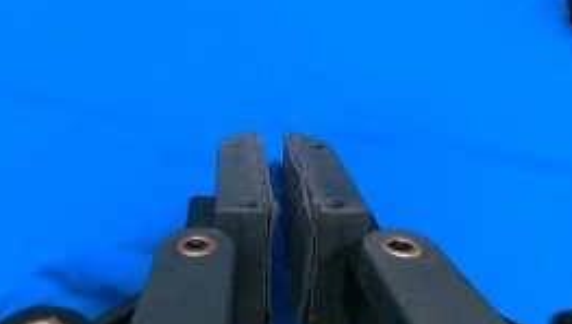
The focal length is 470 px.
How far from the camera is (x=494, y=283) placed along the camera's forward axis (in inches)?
5.98

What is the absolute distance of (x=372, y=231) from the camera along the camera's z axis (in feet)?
0.262

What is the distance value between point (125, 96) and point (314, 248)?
0.109 metres

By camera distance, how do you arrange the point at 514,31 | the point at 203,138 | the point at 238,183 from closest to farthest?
the point at 238,183 < the point at 203,138 < the point at 514,31

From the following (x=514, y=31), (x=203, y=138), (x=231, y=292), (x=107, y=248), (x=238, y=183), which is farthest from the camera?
(x=514, y=31)

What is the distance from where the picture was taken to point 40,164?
0.144 meters

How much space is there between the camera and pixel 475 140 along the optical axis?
0.180m

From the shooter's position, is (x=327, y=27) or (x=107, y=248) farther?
(x=327, y=27)

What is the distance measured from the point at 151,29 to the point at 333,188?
125mm

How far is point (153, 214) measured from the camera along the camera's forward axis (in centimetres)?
14.3

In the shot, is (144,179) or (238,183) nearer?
(238,183)

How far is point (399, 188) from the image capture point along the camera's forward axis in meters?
0.164

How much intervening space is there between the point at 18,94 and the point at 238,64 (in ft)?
0.265

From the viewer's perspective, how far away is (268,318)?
0.287ft

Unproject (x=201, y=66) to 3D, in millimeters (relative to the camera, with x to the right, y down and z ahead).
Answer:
(-33, -36, 177)

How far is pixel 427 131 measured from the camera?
17.9 centimetres

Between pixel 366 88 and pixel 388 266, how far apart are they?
0.123 m

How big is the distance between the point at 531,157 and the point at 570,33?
0.079 meters

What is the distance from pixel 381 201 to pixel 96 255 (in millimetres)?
91

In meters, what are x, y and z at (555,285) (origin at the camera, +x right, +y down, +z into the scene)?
(0.082, 0.038, 0.155)

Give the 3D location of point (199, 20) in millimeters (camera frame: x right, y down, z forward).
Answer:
(-36, -58, 189)

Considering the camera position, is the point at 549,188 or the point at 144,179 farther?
the point at 549,188

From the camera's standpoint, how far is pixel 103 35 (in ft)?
0.578
